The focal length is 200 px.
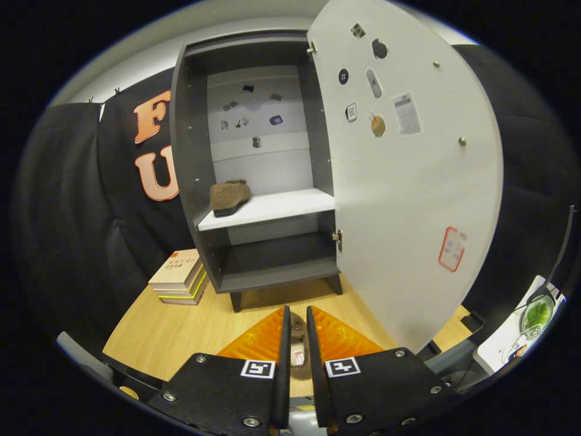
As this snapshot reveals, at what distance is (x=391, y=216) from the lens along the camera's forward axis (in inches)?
9.66

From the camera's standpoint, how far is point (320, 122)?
0.50 metres

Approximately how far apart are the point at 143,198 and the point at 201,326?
0.70 metres

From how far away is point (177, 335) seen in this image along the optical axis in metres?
0.39

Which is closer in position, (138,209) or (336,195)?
(336,195)

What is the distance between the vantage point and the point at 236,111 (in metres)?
0.58

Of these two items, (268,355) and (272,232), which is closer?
(268,355)

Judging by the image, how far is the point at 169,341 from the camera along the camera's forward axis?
362 mm

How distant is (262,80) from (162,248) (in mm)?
948

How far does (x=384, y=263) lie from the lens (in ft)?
0.92

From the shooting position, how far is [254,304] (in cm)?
51.2

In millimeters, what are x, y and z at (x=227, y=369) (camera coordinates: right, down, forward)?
(-28, 76, 59)

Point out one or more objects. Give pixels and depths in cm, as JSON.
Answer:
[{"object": "dark grey shoe cabinet", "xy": [186, 151], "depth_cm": 39.5}]

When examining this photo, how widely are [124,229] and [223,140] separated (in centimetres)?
73.9

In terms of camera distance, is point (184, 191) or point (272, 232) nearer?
point (184, 191)

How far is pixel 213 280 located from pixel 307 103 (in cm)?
67.2

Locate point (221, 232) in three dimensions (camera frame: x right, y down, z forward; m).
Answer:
(-0.218, 0.052, 0.595)

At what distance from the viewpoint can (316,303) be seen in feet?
1.64
